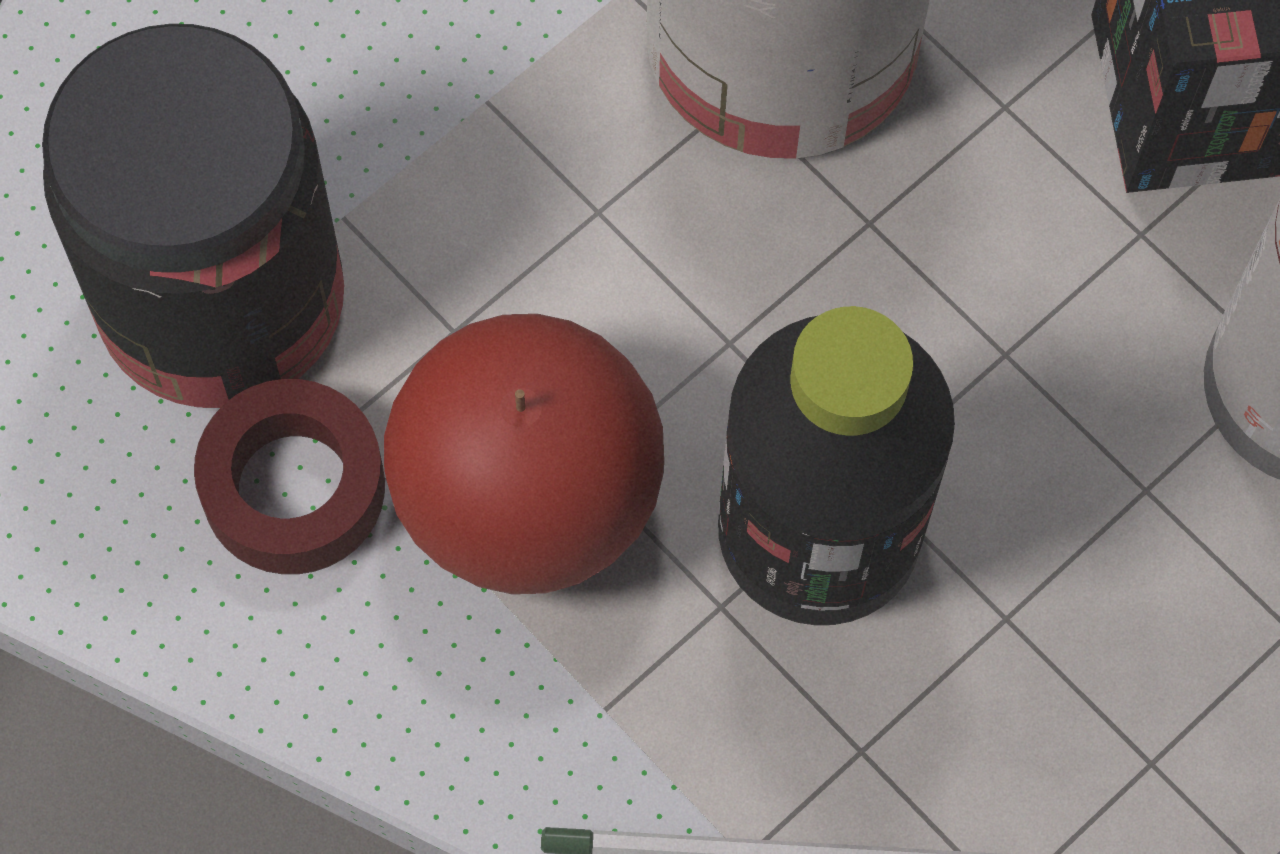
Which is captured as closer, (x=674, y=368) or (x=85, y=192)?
(x=85, y=192)

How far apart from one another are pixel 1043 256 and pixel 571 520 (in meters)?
0.185

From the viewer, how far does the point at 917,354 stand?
2.591ft

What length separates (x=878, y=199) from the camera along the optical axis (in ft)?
2.996

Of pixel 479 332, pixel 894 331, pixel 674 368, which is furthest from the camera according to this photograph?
pixel 674 368

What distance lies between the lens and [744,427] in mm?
785

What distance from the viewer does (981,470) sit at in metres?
0.883

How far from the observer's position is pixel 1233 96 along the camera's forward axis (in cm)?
85.9

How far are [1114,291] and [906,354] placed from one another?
6.58 inches

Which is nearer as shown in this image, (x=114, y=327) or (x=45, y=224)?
(x=114, y=327)

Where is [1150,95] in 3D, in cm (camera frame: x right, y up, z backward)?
(14.7, 9.5, -86.8)

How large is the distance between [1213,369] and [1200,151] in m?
0.066

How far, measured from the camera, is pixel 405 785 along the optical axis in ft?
2.784

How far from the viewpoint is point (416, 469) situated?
0.818 m

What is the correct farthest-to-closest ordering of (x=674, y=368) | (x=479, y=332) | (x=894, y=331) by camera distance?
1. (x=674, y=368)
2. (x=479, y=332)
3. (x=894, y=331)

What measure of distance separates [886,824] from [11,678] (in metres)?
0.962

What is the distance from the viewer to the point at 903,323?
89.9 centimetres

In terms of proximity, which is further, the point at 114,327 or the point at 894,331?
the point at 114,327

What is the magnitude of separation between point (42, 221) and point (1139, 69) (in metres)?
0.330

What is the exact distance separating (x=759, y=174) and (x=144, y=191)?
209 millimetres

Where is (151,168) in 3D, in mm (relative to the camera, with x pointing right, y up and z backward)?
(-128, 68, -793)

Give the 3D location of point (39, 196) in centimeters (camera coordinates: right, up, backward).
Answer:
(-18.2, 7.0, -91.2)

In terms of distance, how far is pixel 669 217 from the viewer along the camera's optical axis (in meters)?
0.911
